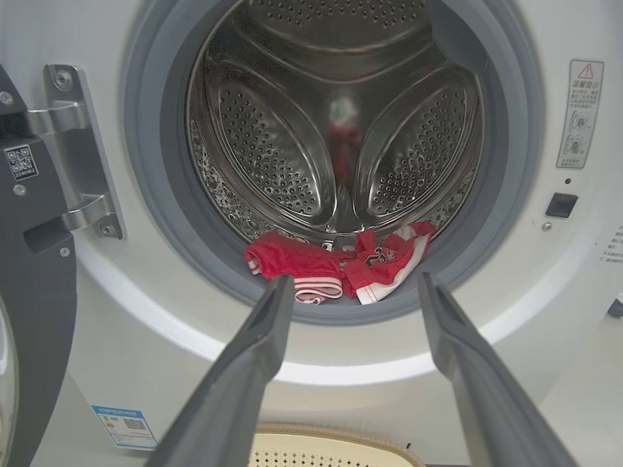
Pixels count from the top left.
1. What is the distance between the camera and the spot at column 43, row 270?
24.7 cm
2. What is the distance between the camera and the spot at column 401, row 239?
34.4 cm
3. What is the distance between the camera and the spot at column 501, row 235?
27.3 cm
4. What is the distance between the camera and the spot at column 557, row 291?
27.5 cm
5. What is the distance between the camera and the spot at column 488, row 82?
23.0 cm
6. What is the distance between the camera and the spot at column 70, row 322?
27.0 cm
